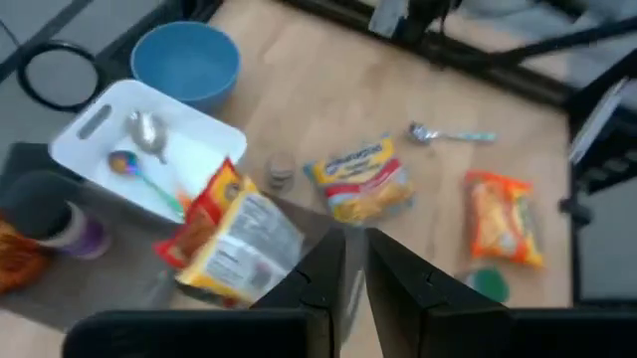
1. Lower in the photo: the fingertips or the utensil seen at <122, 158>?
In the photo, the fingertips appear lower than the utensil seen at <122, 158>.
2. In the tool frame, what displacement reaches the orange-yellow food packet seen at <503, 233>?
It's 9.9 in to the right, 6.8 in down and 12.4 in forward.
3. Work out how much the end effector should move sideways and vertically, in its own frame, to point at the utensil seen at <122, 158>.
The in-plane displacement from the gripper axis to the utensil seen at <122, 158> amounts to 11.2 in to the left and 2.5 in down.
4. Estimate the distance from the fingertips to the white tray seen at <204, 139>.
About 16.1 in straight-line.
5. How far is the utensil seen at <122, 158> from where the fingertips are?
It's 17.2 in.
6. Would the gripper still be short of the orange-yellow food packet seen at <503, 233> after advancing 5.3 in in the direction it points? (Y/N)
Y
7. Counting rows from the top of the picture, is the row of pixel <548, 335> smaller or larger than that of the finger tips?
The row number is larger for pixel <548, 335>.
